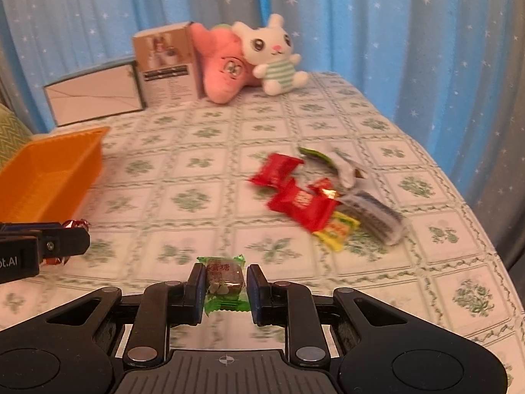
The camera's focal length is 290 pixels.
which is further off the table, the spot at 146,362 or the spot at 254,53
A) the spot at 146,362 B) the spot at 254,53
A
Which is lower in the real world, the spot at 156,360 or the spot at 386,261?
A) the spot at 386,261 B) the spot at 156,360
A
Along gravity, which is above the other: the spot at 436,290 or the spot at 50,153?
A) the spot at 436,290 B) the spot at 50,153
B
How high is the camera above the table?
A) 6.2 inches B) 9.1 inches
B
